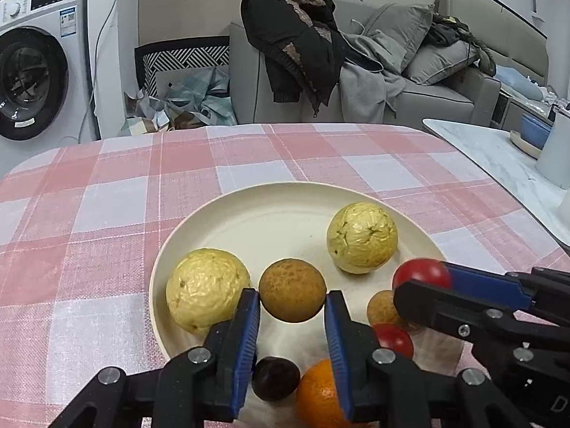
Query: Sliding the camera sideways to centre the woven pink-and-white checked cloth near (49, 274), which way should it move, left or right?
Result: left
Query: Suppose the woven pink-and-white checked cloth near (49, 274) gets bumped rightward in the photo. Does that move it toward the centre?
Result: yes
